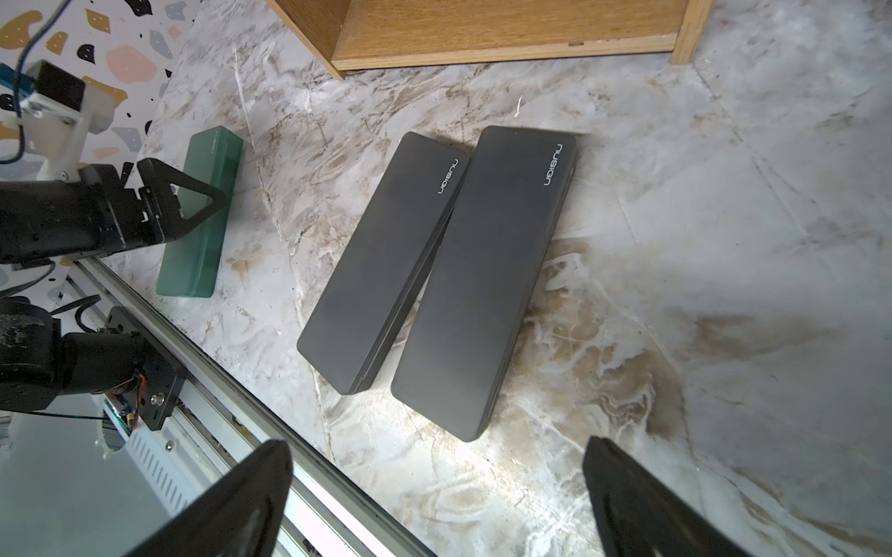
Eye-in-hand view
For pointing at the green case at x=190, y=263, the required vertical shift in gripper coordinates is down.
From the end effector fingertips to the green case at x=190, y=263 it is 38.7 cm.
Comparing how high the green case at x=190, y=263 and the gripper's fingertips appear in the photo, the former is higher.
